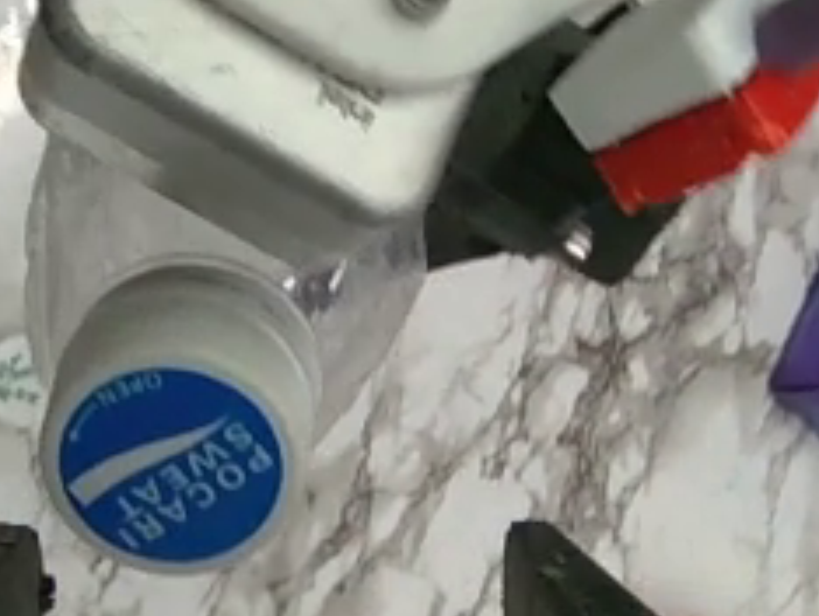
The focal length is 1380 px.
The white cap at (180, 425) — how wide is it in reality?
~2.8 cm

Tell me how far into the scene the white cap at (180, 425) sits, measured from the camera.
~14.6 cm

